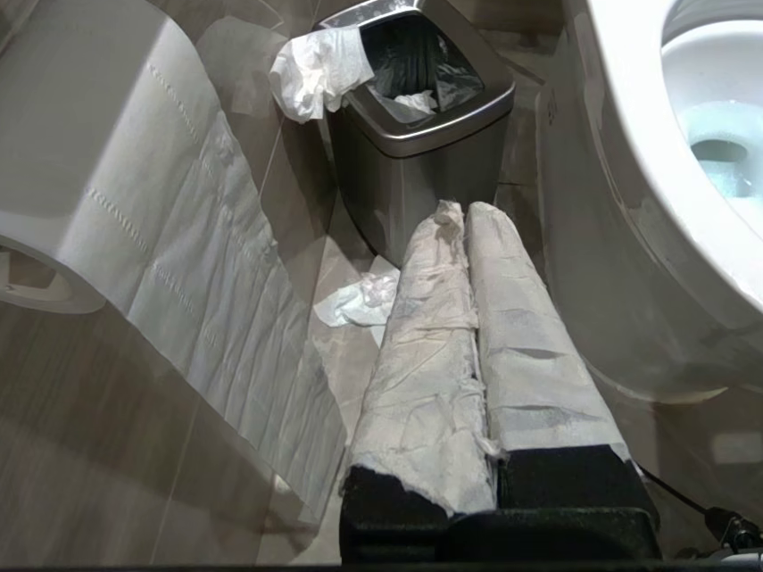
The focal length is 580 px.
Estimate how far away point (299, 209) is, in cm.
70.5
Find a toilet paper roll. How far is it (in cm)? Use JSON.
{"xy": [82, 169], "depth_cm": 17.3}
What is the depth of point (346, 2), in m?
0.856
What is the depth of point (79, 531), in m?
0.331
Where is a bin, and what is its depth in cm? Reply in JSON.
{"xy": [416, 158], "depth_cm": 60.1}
